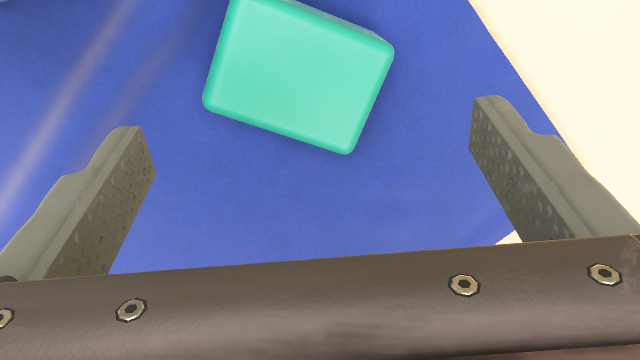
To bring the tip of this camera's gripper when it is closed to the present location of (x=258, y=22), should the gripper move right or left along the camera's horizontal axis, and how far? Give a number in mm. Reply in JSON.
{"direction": "left", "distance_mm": 23}

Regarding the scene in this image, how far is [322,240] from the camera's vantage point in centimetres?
31.6

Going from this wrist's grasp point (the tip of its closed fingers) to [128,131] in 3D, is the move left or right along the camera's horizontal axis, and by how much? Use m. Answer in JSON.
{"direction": "left", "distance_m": 0.059}

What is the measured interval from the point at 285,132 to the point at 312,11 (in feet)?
0.189

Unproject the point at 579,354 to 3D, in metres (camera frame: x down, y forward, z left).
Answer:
(0.022, 0.060, -0.033)

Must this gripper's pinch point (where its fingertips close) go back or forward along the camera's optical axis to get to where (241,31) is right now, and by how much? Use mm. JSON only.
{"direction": "forward", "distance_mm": 47}

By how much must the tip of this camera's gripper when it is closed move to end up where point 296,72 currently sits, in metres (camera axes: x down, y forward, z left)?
(-0.035, 0.057, 0.007)

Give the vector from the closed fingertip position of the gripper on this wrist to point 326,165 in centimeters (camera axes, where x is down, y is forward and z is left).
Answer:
(0.6, 12.9, -0.8)

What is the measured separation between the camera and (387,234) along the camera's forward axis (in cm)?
31.9

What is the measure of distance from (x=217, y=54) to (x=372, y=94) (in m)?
0.075

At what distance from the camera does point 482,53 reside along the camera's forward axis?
0.889 feet

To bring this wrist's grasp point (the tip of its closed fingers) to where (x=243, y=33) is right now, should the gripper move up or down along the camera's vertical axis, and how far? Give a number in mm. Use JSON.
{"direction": "up", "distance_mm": 50}

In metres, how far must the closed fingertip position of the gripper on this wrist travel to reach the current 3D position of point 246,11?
0.078

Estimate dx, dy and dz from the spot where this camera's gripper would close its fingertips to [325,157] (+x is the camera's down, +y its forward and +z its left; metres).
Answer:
(0.001, 0.127, -0.007)

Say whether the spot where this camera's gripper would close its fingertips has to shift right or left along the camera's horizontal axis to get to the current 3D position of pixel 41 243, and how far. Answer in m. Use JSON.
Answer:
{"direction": "left", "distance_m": 0.059}

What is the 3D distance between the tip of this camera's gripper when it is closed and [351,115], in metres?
0.073

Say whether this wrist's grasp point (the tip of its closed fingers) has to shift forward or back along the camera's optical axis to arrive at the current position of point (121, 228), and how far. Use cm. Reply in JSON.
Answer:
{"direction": "back", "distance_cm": 2.5}

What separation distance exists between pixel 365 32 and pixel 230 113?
0.075 metres

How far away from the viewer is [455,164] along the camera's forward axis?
0.302 meters

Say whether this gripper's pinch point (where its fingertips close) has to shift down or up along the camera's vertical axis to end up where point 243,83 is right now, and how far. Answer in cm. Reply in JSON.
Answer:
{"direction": "up", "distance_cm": 3.0}
